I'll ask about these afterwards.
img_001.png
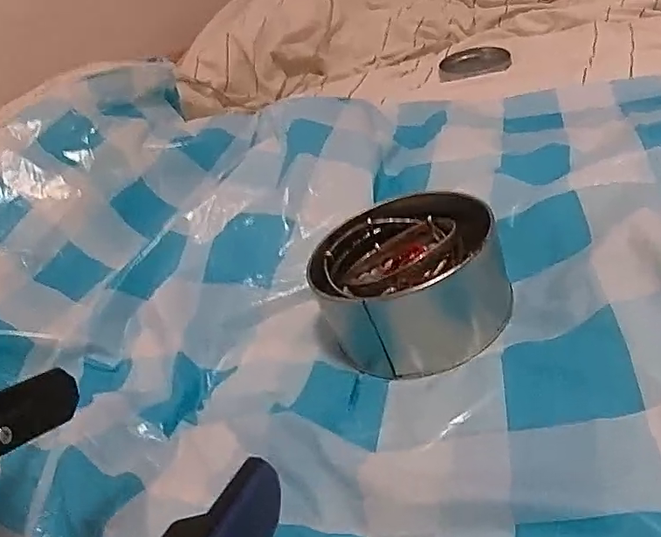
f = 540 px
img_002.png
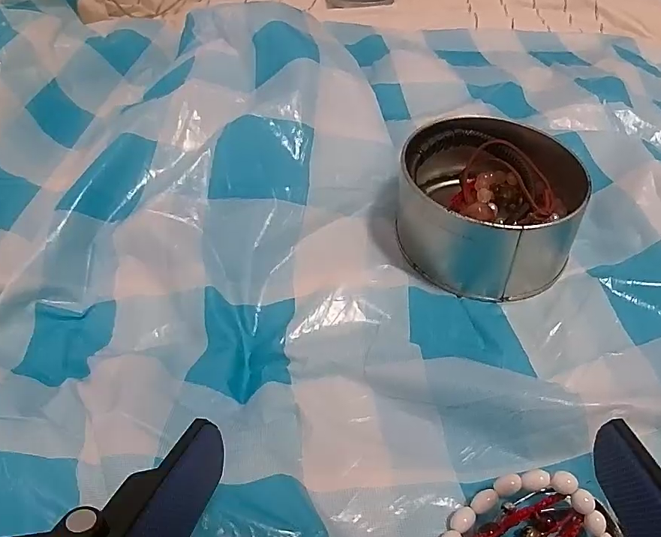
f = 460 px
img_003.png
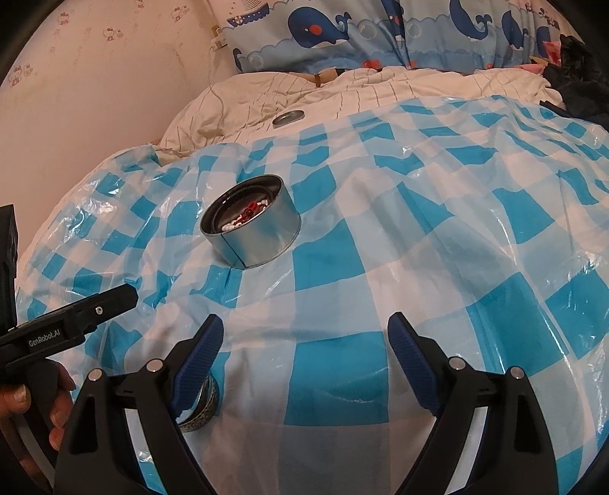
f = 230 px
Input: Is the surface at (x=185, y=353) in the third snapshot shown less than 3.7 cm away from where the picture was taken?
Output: No.
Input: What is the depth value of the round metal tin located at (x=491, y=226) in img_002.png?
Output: 19 cm.
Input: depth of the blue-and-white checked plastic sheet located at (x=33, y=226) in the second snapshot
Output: 24 cm.
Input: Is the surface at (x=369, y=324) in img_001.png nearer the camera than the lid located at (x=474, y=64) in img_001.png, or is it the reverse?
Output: The surface at (x=369, y=324) in img_001.png.
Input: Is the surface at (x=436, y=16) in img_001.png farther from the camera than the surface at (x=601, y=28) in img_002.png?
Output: Yes.
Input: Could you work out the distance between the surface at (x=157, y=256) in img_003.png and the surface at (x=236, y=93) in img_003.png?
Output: 84 cm.
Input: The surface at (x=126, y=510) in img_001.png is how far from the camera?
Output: 21 cm.
